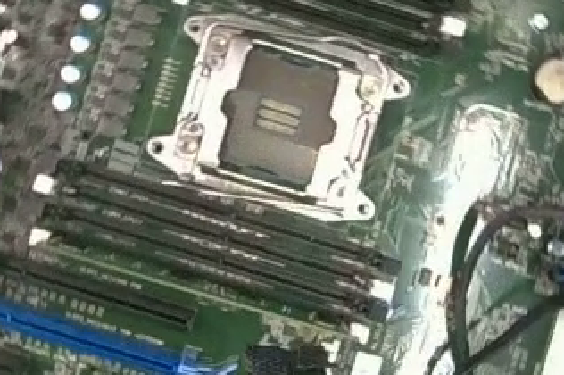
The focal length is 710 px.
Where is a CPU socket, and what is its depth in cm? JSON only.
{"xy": [281, 108], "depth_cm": 30.9}
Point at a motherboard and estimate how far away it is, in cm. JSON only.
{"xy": [216, 131], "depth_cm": 30.3}
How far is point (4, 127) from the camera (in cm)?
31.1
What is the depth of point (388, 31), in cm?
31.0
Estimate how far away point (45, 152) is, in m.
0.310
